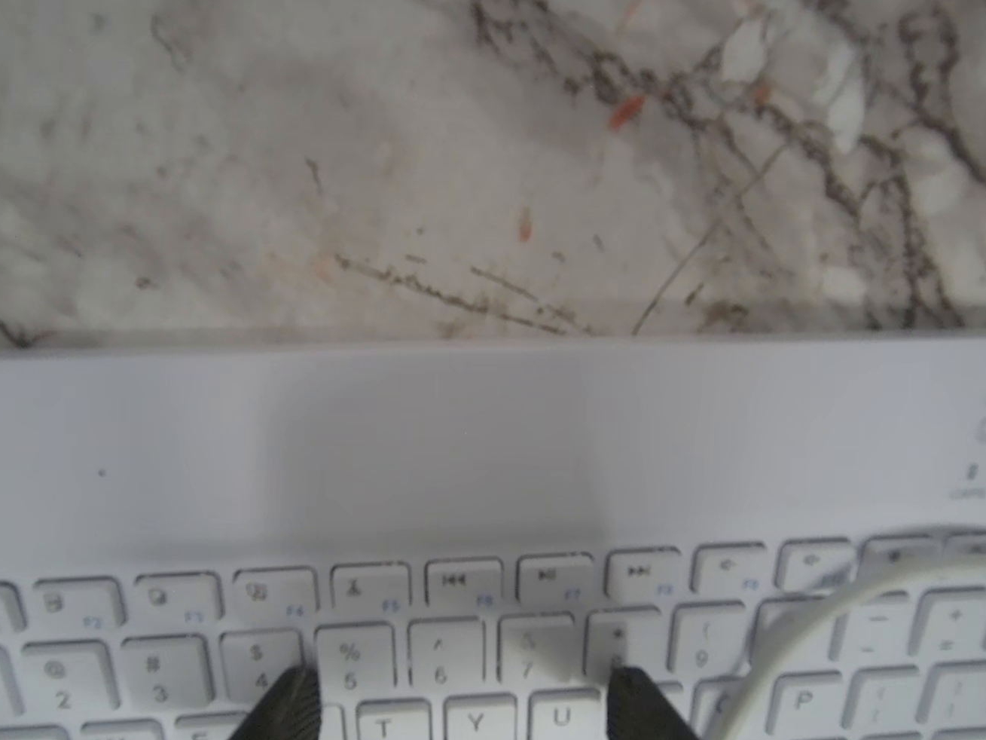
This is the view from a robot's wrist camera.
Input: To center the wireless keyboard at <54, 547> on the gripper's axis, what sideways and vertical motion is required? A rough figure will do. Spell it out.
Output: Left: seven centimetres; up: three centimetres
